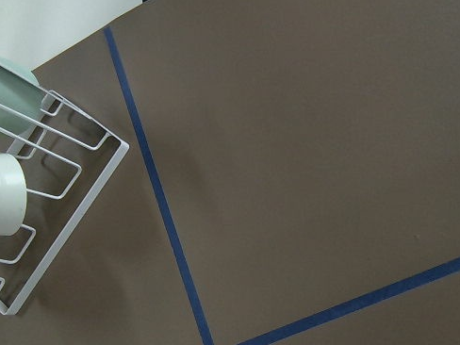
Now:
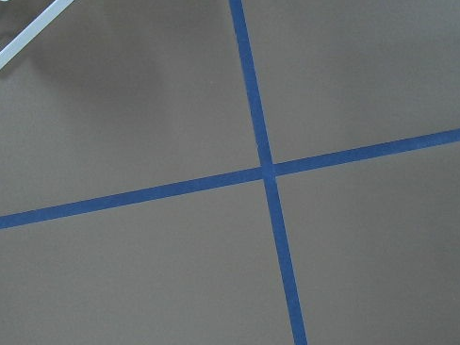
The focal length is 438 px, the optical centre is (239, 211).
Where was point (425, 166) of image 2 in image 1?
[349, 332]
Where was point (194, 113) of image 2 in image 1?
[150, 318]
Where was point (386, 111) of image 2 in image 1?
[303, 288]
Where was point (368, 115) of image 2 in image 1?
[288, 294]
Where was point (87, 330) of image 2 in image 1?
out of view
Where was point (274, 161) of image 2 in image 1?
out of view
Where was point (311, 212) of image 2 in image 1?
out of view
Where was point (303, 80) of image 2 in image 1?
[229, 274]
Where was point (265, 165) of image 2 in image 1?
out of view
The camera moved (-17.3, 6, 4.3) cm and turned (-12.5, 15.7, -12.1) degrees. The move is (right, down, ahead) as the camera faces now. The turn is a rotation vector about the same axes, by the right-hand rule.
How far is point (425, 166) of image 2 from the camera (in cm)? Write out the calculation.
Same point in image 1: (349, 332)
Lens distortion: small
With the camera's turn undone = (349, 332) rotated by (12.5, -15.7, 12.1) degrees = (209, 239)
Parallax in x = 209 - 425 = -216 px
Pixels from centre = 209 - 239 = -30 px
Depth = (focal length · move right - pixels from centre · move ahead) / parallax = (438 · (-17.3) - (-30) · 4.3) / (-216) = (-7577.4 - (-129)) / (-216) = -7448.4 / (-216) = 34.5 cm
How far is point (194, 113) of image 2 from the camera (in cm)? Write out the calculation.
Same point in image 1: (150, 318)
Lens distortion: small
With the camera's turn undone = (150, 318) rotated by (12.5, -15.7, 12.1) degrees = (6, 191)
Parallax in x = 6 - 194 = -188 px
Pixels from centre = 6 - 239 = -233 px
Depth = (focal length · move right - pixels from centre · move ahead) / parallax = (438 · (-17.3) - (-233) · 4.3) / (-188) = (-7577.4 - (-1001.9)) / (-188) = -6575.5 / (-188) = 35.0 cm
